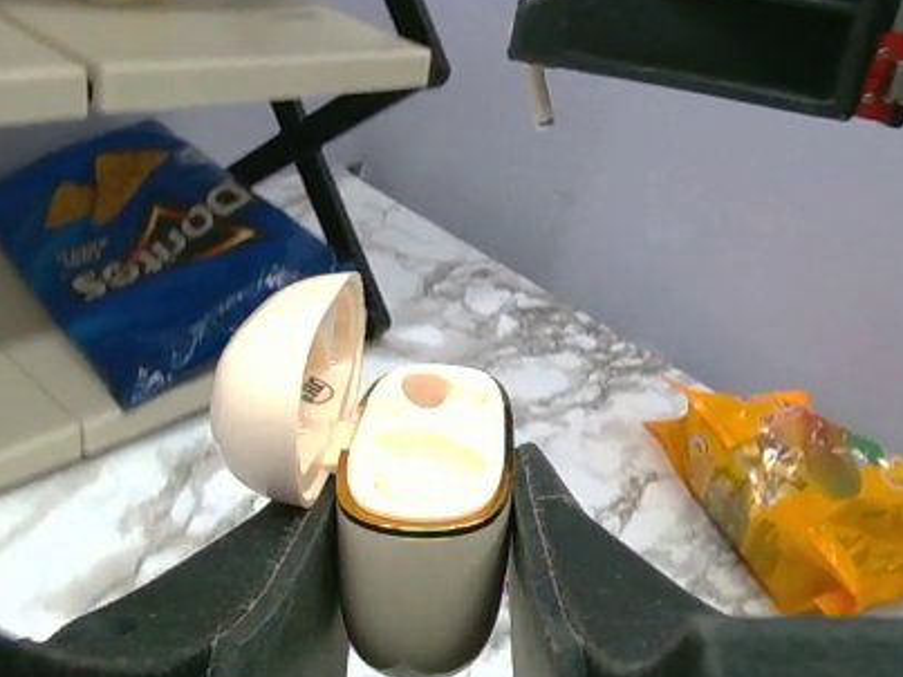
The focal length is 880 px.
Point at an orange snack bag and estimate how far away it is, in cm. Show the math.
Location: (839, 525)
Edge pixels: (737, 546), (874, 444)
Size in pixels = √((874 − 737)² + (546 − 444)²) = 171 px
Physical size ≈ 11.5 cm
Distance = focal length × physical size / size in pixels = 880 × 11.5 / 171 = 59.2 cm
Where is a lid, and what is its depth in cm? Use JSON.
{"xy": [287, 373], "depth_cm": 10.5}
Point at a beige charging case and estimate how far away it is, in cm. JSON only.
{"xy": [415, 451], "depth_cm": 11.4}
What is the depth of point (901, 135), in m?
0.664
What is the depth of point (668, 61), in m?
0.210
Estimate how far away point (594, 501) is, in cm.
60.1
